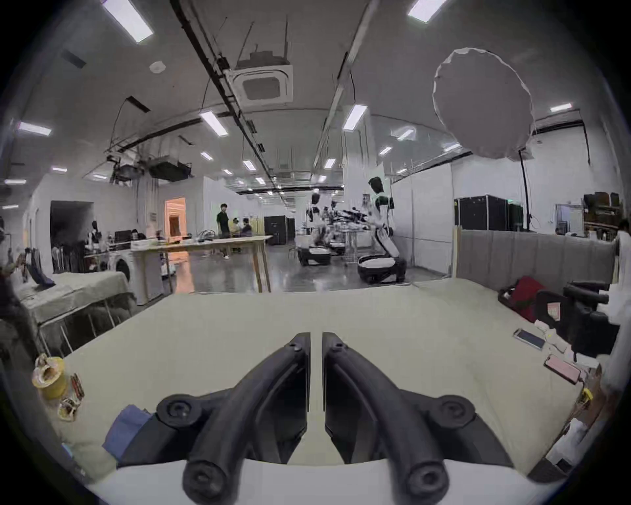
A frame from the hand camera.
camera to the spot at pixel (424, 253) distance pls Somewhere near 2.94 m.
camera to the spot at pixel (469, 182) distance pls Somewhere near 5.36 m.
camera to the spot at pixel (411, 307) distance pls Somewhere near 0.76 m.
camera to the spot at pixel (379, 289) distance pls Somewhere near 1.06 m.
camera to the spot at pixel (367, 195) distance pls Somewhere near 5.78 m.
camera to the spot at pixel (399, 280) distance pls Somewhere near 2.49 m.
